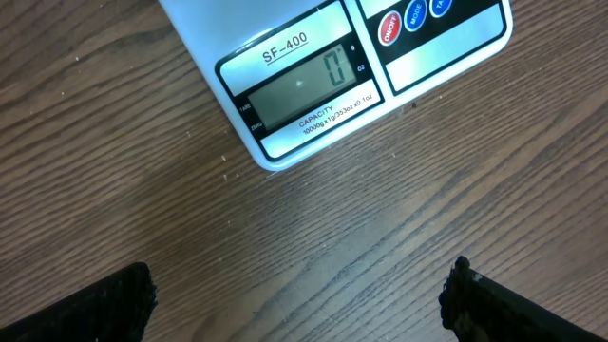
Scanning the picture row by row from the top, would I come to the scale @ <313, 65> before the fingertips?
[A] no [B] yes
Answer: B
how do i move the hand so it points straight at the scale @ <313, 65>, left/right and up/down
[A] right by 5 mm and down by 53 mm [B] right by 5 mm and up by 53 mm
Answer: B
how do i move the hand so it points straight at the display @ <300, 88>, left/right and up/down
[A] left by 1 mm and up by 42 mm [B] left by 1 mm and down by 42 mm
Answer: A
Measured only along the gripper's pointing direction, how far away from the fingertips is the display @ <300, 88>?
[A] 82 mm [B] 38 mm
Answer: A
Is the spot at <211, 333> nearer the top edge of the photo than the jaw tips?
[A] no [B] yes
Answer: A
